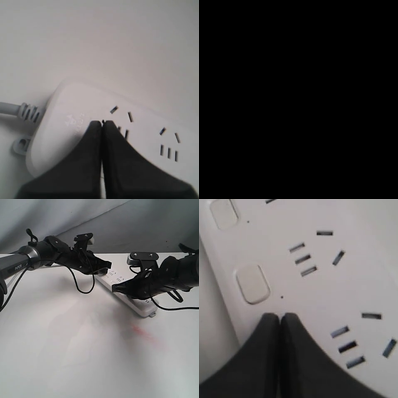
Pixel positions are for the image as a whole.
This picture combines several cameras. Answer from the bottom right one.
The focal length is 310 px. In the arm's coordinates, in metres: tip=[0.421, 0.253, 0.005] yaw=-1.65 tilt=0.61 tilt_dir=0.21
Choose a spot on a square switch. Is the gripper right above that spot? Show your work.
Square switch: pixel (252, 283)
Where the gripper would land: (288, 351)
Error right in the picture ~ -0.014 m
Error up in the picture ~ 0.029 m
Picture right, in the arm's axes = (cos(yaw), sin(yaw)) = (cos(-1.65), sin(-1.65)) = (-0.079, -0.997)
Picture up, in the arm's axes = (-sin(yaw), cos(yaw)) = (0.997, -0.079)
Move = error right * picture right + error up * picture up = -0.014 * (-0.079, -0.997) + 0.029 * (0.997, -0.079) = (0.030, 0.012) m
Goal = tip + move = (0.421, 0.253) + (0.030, 0.012) = (0.451, 0.265) m
Length of the move = sqrt(0.030**2 + 0.012**2) = 0.032 m
Lined up (within 0.02 m)? 0.032 >= 0.02, so no
